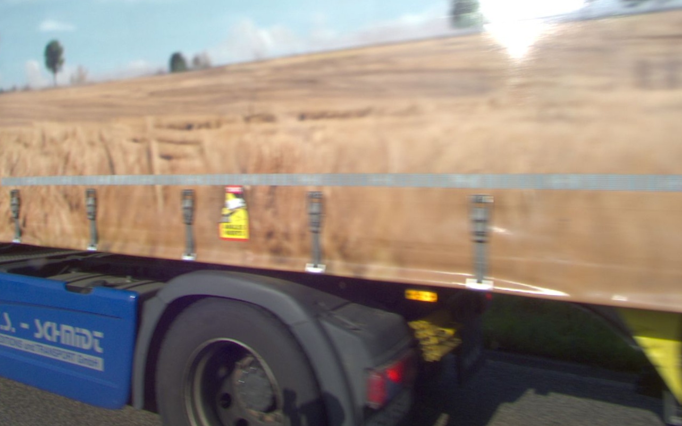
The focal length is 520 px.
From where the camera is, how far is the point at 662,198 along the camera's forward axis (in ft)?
5.69

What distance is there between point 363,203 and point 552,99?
0.93 metres

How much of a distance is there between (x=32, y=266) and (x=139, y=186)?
1.64 metres

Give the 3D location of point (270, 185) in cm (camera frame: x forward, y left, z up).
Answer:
(220, 30, 11)

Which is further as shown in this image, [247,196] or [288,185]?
[247,196]

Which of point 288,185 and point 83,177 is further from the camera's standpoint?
point 83,177

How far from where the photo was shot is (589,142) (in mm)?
2155

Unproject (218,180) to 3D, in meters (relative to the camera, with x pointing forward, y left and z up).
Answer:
(2.79, 0.66, 0.17)

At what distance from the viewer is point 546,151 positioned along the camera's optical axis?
6.77 feet

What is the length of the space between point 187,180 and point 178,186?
0.11 metres

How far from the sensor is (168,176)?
2.46 m

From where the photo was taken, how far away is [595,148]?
2.21 m

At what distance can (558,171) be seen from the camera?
84.9 inches

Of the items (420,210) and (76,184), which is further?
(76,184)

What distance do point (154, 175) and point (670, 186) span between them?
213 centimetres

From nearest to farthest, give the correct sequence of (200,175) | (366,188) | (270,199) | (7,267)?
(366,188) → (200,175) → (270,199) → (7,267)

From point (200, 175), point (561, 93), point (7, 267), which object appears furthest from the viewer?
point (7, 267)

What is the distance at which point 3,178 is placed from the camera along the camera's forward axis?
123 inches

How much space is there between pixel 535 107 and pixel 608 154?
1.09 ft

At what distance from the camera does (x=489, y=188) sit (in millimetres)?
2266

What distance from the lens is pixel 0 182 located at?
3131 mm

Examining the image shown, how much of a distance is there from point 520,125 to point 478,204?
36 cm

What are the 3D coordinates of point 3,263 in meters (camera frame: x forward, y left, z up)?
(3.62, 2.44, -0.35)
